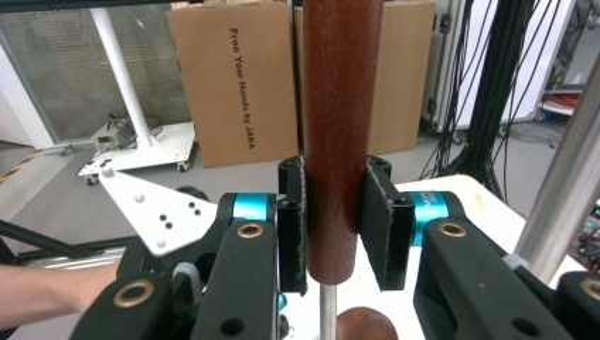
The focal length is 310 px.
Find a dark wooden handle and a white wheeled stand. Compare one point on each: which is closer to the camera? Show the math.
Dark wooden handle: pixel (343, 21), depth ≈ 7.2 cm
White wheeled stand: pixel (167, 149), depth ≈ 209.1 cm
Depths: 7.2 < 209.1
Closer: dark wooden handle
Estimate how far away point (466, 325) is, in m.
0.05
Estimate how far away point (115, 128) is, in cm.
216.3
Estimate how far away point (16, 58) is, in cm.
216.9
